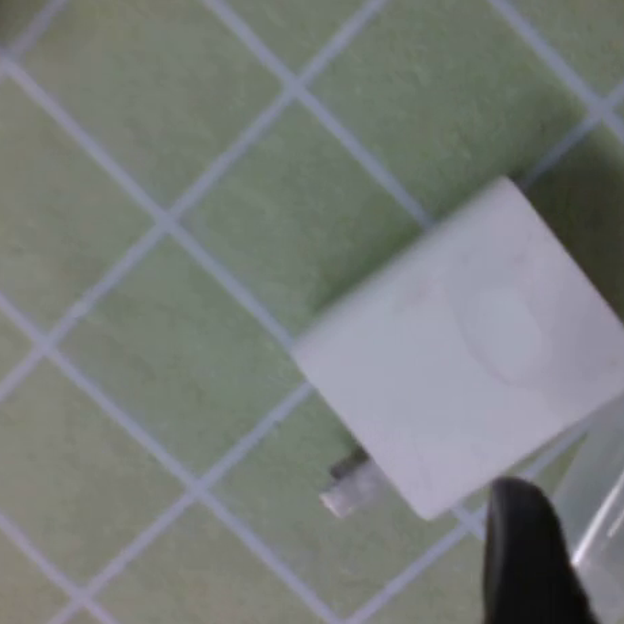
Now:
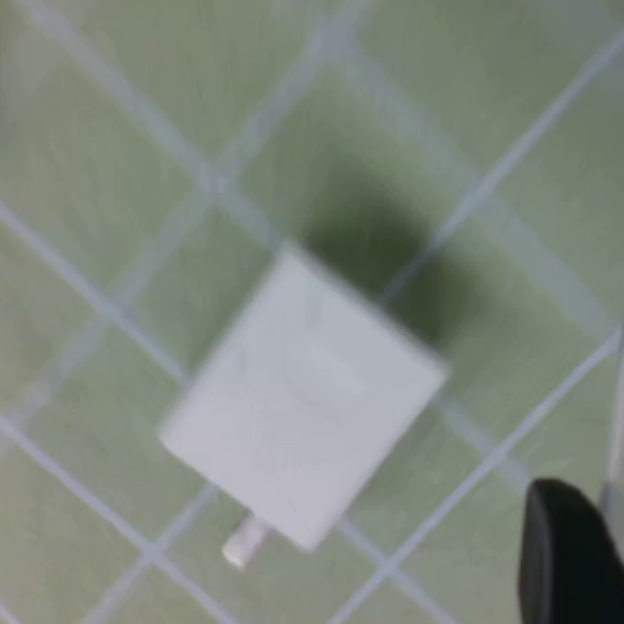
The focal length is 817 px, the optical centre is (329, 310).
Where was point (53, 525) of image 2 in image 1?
[88, 453]
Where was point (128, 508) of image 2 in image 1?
[172, 439]
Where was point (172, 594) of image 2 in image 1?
[219, 536]
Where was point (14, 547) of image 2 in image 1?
[44, 474]
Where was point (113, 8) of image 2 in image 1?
out of view
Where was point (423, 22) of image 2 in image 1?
out of view
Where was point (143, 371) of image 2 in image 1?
[193, 285]
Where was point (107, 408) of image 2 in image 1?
[151, 326]
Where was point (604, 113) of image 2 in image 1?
out of view
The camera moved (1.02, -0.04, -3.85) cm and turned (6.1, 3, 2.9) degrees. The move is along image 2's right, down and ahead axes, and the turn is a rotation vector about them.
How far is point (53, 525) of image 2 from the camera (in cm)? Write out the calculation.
Same point in image 1: (88, 453)
Lens distortion: small
Corrected for the turn = (88, 453) rotated by (-6.1, -3, -2.9) degrees = (44, 562)
Disparity in y = 562 − 525 = 37 px
Pixels from centre = 562 − 310 = 252 px
Depth = (focal length × move down − pixels from centre × move ahead) ÷ disparity = (817 × (-0.04) − 252 × (-3.85)) ÷ 37 = (-32.68 − (-970.2)) ÷ 37 = 937.52 ÷ 37 = 25.3 cm
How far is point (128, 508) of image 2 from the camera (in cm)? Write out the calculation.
Same point in image 1: (172, 439)
Lens distortion: small
Corrected for the turn = (172, 439) rotated by (-6.1, -3, -2.9) degrees = (132, 541)
Disparity in y = 541 − 508 = 33 px
Pixels from centre = 541 − 310 = 231 px
Depth = (focal length × move down − pixels from centre × move ahead) ÷ disparity = (817 × (-0.04) − 231 × (-3.85)) ÷ 33 = (-32.68 − (-889.35)) ÷ 33 = 856.67 ÷ 33 = 26.0 cm
